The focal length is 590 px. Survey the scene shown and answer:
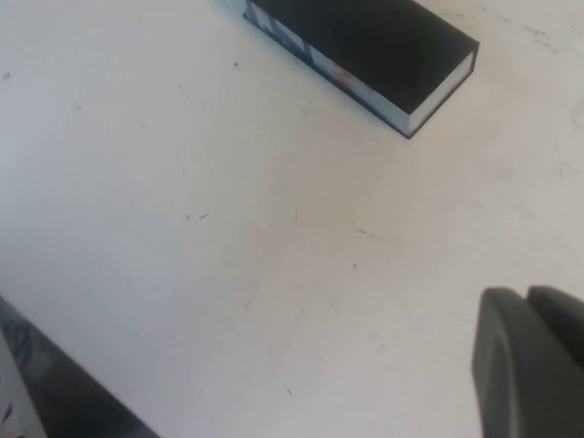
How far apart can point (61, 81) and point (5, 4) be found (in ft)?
0.373

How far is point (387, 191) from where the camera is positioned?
0.412 meters

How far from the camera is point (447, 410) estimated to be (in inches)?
14.19

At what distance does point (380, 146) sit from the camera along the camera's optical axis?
0.417 m

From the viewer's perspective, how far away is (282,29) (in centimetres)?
43.8

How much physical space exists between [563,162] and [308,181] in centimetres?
17.3

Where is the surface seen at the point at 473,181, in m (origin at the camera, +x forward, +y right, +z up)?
(0.410, 0.125, 0.026)

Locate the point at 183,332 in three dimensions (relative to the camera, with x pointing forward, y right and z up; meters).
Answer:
(0.404, -0.073, -0.077)

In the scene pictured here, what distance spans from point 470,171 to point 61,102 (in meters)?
0.325

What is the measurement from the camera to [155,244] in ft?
1.411

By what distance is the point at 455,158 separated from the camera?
41.6cm

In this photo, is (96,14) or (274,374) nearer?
(274,374)

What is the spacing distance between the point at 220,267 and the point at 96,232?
101mm

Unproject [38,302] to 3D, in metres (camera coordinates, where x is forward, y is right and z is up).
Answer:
(0.434, -0.182, -0.061)

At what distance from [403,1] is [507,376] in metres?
0.369

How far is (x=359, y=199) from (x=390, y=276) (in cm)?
5.7

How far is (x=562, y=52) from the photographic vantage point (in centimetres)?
42.9

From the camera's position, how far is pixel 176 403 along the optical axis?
0.389 meters

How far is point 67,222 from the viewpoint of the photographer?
1.479ft

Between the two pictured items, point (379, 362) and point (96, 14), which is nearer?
point (379, 362)
